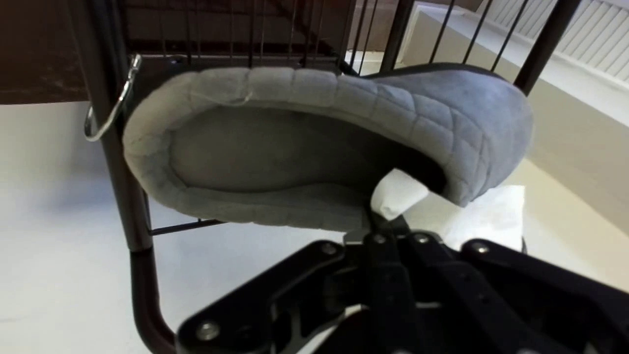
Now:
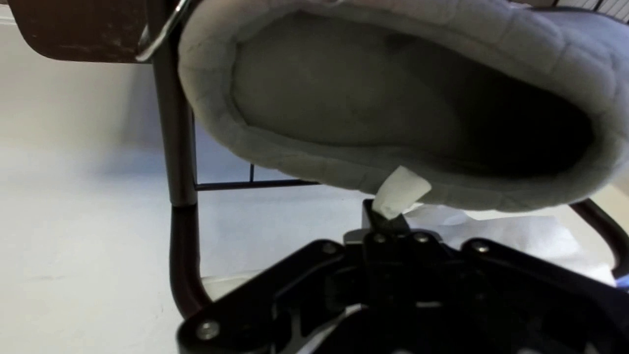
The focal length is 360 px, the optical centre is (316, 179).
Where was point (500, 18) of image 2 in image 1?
[368, 100]
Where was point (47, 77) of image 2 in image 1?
out of view
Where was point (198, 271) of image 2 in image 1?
[159, 310]
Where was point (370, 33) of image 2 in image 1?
[277, 110]
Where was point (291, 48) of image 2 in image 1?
[215, 129]
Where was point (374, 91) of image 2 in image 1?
[289, 148]
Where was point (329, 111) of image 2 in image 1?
[255, 167]
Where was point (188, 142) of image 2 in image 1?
[139, 197]
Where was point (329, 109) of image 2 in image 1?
[254, 166]
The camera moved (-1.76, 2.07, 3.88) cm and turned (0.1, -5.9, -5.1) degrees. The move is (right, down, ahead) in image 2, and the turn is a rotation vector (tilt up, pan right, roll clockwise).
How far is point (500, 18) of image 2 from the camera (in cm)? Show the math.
In image 1: (368, 100)
Lens distortion: small
Corrected for the turn = (368, 100) rotated by (-0.1, 5.9, 5.1) degrees = (413, 106)
Parallax in y = 106 - 18 = 88 px
Pixels from centre = 106 - 179 = -73 px
Depth = (focal length * move down - pixels from centre * move ahead) / parallax = (360 * 2.07 - (-73) * 3.88) / 88 = (745.2 - (-283.24)) / 88 = 1028.44 / 88 = 11.7 cm
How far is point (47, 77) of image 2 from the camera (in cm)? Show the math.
In image 1: out of view, so can't triangulate
Depth: about 73.4 cm
